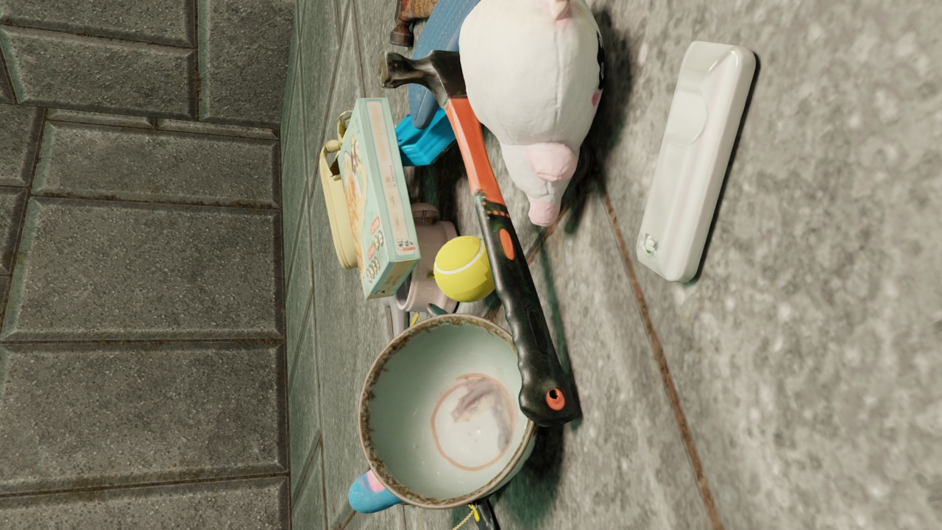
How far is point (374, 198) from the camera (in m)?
0.759
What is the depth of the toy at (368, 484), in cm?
71.2
